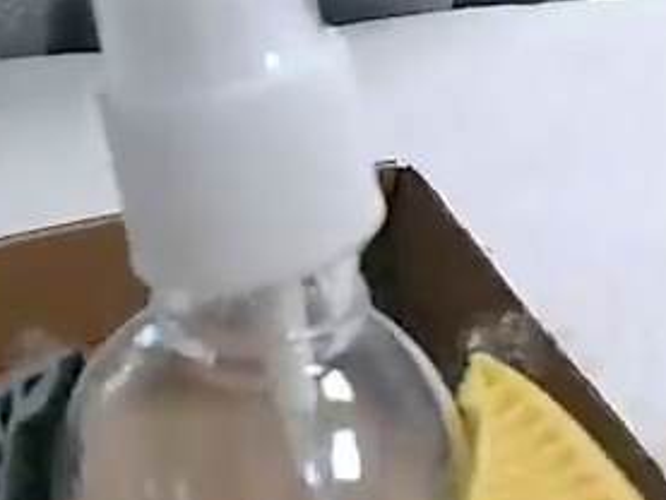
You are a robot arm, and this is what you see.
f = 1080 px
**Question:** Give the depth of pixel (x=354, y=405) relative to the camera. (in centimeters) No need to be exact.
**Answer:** 10 cm

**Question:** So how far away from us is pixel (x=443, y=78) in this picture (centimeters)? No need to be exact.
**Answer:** 53 cm

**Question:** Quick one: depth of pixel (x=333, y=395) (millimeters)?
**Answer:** 102 mm

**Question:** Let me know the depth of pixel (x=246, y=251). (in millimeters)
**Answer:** 92 mm

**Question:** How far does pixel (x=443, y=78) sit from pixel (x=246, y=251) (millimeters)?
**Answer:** 451 mm

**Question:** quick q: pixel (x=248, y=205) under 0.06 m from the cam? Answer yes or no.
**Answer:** no

